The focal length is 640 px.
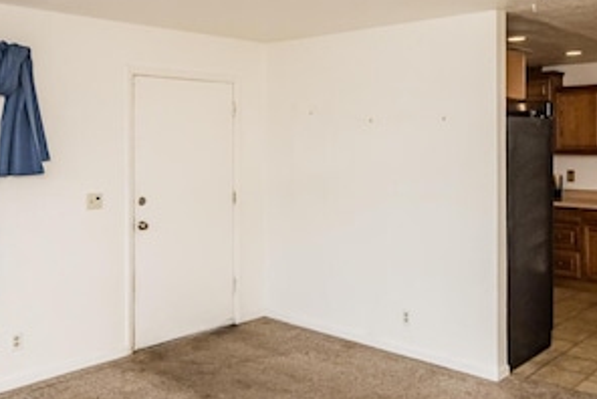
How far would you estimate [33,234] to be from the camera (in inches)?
172

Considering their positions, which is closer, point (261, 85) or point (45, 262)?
point (45, 262)

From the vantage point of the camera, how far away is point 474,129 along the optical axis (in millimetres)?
4215

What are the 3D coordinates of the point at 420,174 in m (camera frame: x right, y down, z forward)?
(0.90, -0.19, 4.59)

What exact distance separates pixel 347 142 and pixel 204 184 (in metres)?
1.23

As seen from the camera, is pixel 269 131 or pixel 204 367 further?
pixel 269 131

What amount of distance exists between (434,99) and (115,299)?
272cm

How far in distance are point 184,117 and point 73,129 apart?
908mm

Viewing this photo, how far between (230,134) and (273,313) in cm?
165

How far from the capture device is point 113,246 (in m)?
4.78

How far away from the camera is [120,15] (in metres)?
4.46

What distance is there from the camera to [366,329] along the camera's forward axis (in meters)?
5.05

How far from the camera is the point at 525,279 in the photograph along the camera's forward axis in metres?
4.45

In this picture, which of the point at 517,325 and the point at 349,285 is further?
the point at 349,285

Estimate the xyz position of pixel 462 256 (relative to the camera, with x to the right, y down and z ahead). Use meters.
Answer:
(1.15, 0.40, 4.36)

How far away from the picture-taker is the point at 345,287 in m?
5.18

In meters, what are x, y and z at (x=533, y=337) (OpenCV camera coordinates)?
(1.73, 1.01, 4.56)

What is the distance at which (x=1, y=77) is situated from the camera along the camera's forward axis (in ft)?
13.2

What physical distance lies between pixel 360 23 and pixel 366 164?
1.07 m

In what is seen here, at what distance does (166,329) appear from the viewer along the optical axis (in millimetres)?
5140

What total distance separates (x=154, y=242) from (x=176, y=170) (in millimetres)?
591
